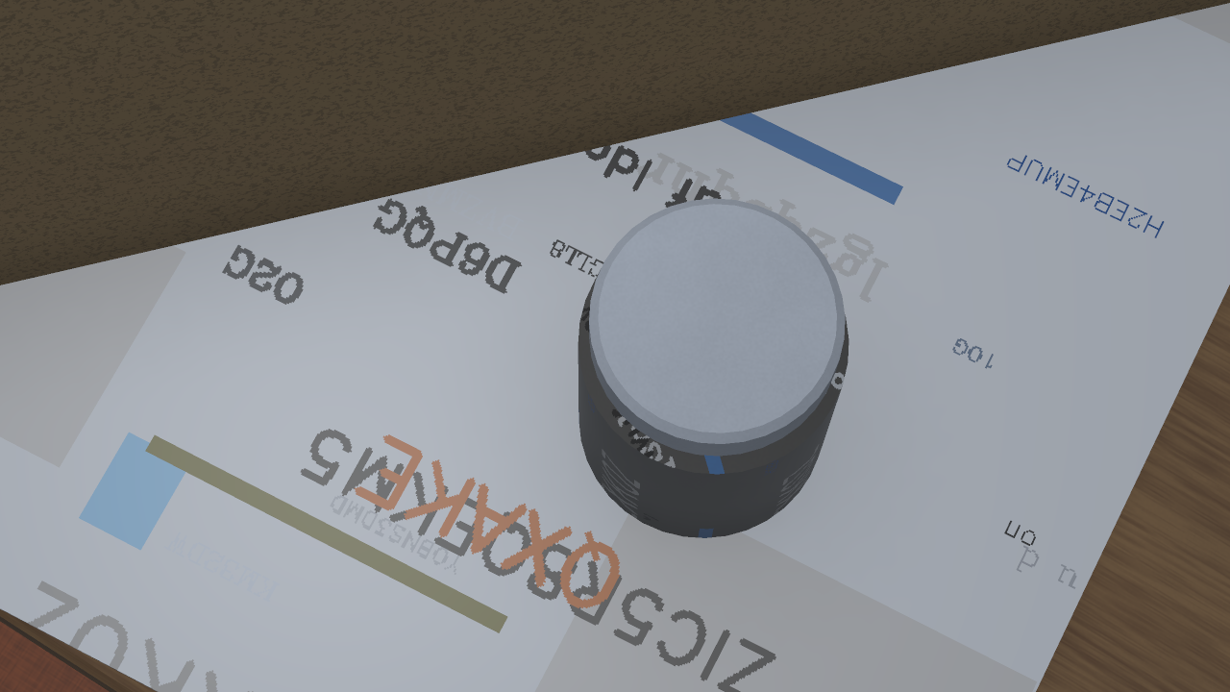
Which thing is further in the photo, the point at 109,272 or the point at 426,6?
the point at 109,272

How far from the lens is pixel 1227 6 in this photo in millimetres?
741

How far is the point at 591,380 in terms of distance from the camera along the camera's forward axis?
2.073 ft

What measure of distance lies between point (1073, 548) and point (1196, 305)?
73mm

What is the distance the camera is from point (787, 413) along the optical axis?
61.1 centimetres

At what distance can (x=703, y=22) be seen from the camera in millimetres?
663

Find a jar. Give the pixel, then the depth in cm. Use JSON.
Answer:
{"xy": [709, 366], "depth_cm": 61.4}

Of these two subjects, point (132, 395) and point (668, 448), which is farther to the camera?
point (132, 395)

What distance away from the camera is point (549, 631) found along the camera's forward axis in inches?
27.26

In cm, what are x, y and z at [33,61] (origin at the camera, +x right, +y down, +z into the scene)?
(-12.3, -6.0, 59.0)

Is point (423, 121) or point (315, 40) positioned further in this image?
point (423, 121)

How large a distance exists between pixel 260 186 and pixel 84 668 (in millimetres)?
128

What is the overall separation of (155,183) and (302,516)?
92 millimetres

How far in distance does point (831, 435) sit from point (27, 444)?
0.204 m

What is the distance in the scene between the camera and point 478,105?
0.678 metres

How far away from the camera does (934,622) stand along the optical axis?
2.277 feet

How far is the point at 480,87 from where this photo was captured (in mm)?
667

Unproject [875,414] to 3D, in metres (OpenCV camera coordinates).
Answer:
(0.066, 0.018, 0.709)
